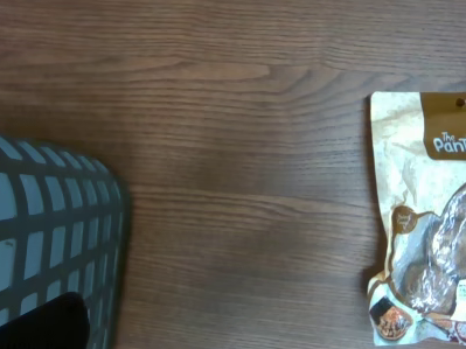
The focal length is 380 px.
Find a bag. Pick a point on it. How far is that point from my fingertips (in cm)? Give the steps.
Where the fingertips would meet: pixel (277, 315), depth ≈ 9.5 cm
Bag: pixel (454, 139), depth ≈ 32.2 cm
Ahead = object depth − fingertip depth = 32.2 − 9.5 = 22.7 cm
Right of the fingertips ≈ 14.9 cm
Down from the fingertips ≈ -6.9 cm
Straight-line distance = √(ahead² + right² + down²) = √(22.7² + 14.9² + (-6.9)²) = 28.0 cm
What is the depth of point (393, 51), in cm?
35.0
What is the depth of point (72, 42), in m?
0.371
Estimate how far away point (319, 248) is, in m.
0.360
